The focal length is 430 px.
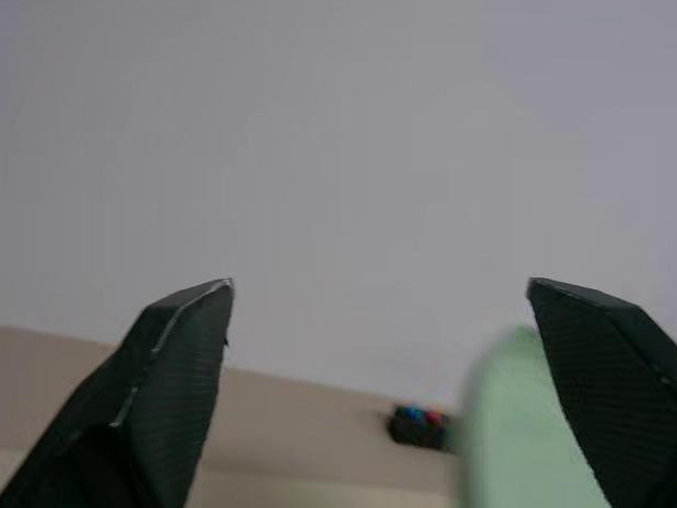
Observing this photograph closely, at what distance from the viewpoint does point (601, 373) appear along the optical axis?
0.07 m

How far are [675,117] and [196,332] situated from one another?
3.279ft

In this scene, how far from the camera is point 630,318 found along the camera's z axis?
0.232 ft

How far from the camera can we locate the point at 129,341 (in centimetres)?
6.6

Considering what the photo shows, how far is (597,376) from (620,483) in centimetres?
1.7

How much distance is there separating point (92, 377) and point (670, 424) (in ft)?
0.27

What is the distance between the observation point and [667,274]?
84.0cm

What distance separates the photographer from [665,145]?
788 mm

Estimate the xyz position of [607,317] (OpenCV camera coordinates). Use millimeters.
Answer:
(45, 11, 72)

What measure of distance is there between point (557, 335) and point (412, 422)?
54.3 centimetres

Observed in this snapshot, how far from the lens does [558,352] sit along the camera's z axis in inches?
3.47

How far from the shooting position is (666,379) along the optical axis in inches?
2.37

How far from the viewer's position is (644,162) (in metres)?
0.78

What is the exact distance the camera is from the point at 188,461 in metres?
0.07

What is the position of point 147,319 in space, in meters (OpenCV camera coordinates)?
(-0.031, 0.011, 0.071)

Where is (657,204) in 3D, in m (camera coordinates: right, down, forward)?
(0.602, -0.093, 0.800)

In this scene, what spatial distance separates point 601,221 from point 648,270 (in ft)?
0.52
